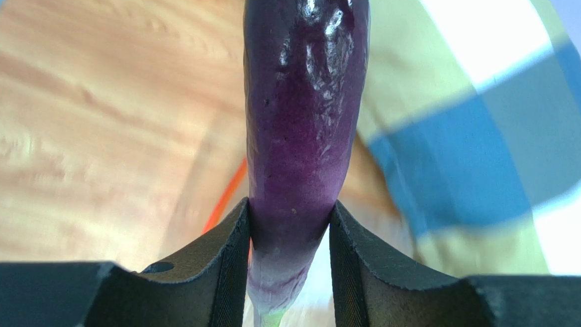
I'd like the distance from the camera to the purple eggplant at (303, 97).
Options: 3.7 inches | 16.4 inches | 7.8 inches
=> 3.7 inches
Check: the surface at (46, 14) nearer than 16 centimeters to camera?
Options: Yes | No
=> No
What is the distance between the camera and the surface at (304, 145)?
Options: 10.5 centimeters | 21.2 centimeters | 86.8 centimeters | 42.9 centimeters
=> 10.5 centimeters
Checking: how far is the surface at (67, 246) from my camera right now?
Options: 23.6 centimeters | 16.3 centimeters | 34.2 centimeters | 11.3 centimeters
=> 34.2 centimeters
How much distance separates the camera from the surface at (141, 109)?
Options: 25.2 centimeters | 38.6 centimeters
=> 38.6 centimeters
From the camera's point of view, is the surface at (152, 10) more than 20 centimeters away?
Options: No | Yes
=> Yes
